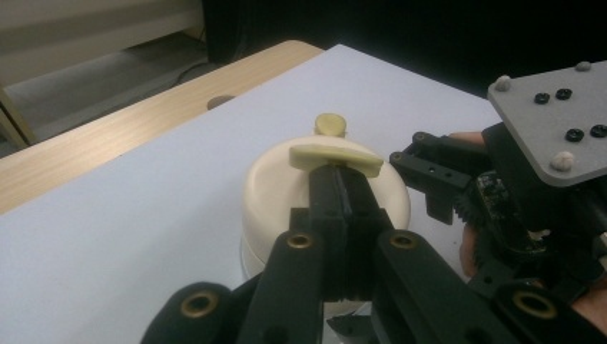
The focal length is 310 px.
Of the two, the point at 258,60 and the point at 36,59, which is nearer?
the point at 258,60

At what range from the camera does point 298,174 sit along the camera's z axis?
137 millimetres

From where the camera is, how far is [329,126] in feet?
0.591

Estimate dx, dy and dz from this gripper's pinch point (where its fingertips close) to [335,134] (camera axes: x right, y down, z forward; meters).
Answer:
(0.009, -0.029, 0.064)

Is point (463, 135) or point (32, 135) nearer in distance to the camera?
point (463, 135)

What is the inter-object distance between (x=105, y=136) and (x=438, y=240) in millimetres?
365

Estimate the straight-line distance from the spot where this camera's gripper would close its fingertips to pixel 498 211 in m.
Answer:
0.089

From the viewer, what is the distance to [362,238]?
0.078m

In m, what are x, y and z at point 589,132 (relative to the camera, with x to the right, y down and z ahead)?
(0.092, -0.013, 0.100)

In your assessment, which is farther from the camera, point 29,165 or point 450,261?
point 29,165

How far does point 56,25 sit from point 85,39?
4.24 inches

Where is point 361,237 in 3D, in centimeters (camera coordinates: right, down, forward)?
(1.4, 1.6, 7.8)

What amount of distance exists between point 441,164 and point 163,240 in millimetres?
209

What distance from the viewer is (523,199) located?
113 millimetres

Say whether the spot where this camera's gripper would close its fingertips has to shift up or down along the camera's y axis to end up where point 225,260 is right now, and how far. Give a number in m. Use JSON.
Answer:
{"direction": "down", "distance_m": 0.059}

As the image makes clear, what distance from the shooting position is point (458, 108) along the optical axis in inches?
16.77

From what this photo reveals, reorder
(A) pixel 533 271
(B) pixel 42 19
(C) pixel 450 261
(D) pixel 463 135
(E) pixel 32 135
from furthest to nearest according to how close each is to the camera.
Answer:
(E) pixel 32 135 > (B) pixel 42 19 > (C) pixel 450 261 > (D) pixel 463 135 > (A) pixel 533 271

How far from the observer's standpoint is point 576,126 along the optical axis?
0.337 feet

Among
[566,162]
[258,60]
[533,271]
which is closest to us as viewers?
[566,162]

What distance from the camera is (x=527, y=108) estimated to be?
115 mm

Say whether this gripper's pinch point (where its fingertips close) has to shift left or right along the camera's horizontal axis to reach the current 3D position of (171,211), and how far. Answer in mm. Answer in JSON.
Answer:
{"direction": "left", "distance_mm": 122}

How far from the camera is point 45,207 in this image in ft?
0.831

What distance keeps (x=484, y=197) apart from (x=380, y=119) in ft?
0.815

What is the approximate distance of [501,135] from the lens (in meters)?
0.129

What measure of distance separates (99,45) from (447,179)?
61.28 inches

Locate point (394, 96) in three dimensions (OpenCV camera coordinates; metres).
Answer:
(0.126, -0.105, 0.432)

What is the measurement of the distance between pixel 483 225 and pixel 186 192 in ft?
0.757
